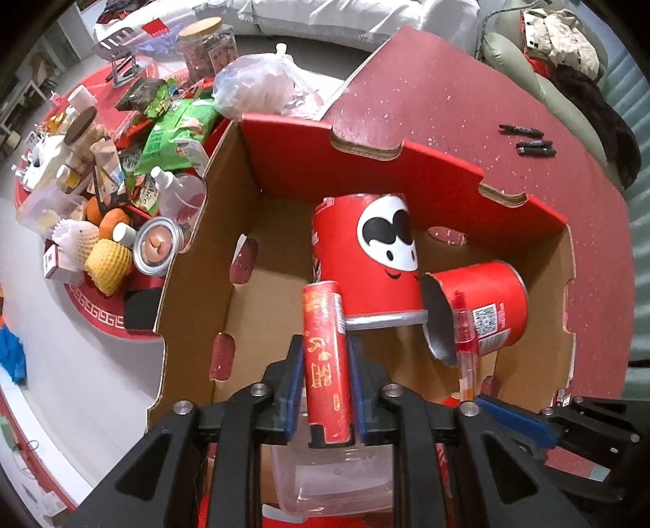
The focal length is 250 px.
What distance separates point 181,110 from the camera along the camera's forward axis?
0.988 ft

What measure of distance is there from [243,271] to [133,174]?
0.325m

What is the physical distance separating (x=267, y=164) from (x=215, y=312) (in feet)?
0.346

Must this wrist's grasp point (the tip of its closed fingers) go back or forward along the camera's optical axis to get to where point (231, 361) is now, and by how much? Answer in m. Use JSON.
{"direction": "forward", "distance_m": 0.042}

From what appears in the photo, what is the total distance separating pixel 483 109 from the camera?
0.247 m

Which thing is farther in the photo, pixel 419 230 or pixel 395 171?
pixel 419 230

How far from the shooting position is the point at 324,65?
1.155 feet

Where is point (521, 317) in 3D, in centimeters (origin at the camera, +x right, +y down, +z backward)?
(12.6, 2.6, -12.6)

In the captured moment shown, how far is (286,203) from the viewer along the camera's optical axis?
19.6 centimetres

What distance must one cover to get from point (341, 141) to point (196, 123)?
334mm

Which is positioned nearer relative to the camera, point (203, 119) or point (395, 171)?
point (395, 171)

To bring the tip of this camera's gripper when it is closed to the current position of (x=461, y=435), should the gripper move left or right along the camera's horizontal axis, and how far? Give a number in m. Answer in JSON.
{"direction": "right", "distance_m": 0.042}

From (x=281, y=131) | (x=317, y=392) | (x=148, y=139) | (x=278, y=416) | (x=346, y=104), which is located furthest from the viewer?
(x=148, y=139)

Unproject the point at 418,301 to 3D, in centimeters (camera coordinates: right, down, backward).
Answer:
(4.8, 1.2, -12.7)

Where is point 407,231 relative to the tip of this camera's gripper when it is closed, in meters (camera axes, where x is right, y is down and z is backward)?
(0.045, -0.061, -0.004)

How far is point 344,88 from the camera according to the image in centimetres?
23.4

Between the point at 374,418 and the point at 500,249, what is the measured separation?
0.657 ft

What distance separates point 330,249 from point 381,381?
72mm

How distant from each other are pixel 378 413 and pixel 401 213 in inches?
4.16

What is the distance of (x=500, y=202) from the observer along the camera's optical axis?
13.1 cm

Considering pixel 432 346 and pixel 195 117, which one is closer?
pixel 432 346

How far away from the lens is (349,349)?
0.110 metres

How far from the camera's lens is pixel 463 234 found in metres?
0.202

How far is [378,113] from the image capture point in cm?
22.7

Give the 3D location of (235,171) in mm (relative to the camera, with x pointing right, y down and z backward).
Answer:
(-56, -64, -135)

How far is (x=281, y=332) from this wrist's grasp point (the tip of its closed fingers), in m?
0.058

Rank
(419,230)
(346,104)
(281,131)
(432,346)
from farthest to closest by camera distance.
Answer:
(346,104) → (419,230) → (432,346) → (281,131)
